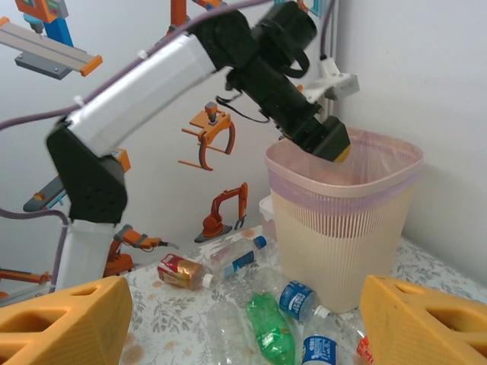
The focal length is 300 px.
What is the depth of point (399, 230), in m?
0.542
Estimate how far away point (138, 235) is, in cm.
80.9
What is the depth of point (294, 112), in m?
0.426
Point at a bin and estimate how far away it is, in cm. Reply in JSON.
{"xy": [340, 213], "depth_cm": 46.6}
